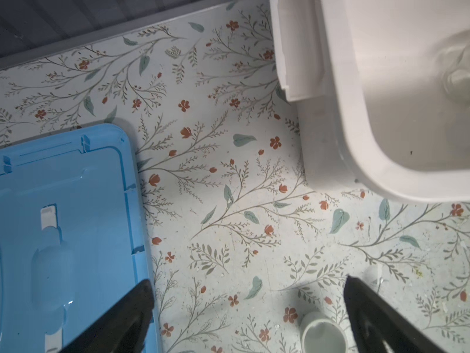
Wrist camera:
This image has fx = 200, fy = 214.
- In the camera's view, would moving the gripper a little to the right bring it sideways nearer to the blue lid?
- no
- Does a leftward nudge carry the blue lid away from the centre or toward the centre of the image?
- away from the centre
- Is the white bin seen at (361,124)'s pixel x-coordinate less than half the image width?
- no
